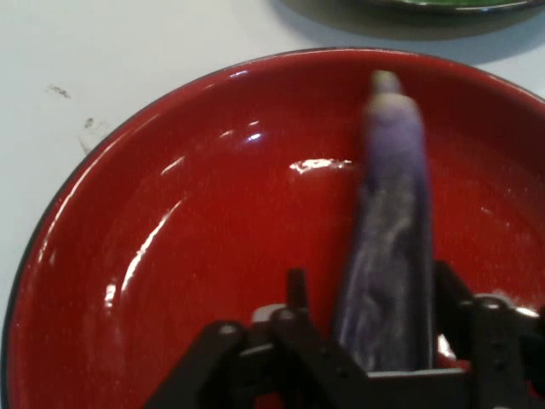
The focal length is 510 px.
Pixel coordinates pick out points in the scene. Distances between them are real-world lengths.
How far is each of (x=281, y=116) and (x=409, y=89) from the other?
0.06 metres

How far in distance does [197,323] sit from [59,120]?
14.6 centimetres

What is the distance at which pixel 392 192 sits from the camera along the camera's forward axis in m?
0.21

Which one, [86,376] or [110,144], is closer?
[86,376]

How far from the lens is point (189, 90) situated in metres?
0.24

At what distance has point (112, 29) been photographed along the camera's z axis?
32.6 centimetres

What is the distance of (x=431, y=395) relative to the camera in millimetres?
105

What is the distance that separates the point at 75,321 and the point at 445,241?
15.6 cm

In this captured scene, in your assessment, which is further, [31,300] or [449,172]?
[449,172]

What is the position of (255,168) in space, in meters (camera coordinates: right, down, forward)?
(-0.008, -0.017, 0.251)

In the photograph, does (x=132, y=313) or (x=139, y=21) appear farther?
(x=139, y=21)

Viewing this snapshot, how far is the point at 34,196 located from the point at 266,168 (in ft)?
0.37

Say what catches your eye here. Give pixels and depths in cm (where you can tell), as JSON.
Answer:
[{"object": "red plate", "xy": [170, 255], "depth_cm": 22.6}, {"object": "eggplant", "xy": [392, 213]}]

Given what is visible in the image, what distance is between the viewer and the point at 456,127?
0.25 meters

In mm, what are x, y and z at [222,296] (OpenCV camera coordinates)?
(-21, 39, 215)

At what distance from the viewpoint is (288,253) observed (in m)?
0.23

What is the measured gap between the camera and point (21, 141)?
0.27 meters

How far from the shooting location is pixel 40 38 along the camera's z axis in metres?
0.32
